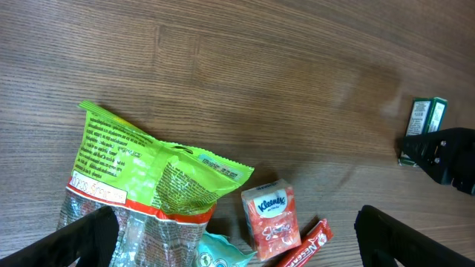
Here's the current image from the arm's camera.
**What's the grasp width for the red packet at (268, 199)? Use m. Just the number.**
0.052

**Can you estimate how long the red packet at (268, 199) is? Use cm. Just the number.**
7.5

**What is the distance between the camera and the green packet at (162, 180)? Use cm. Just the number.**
18.6

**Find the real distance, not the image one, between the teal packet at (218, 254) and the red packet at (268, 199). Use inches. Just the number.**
2.8

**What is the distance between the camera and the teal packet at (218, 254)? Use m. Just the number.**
0.232

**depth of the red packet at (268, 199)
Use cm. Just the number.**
24.3

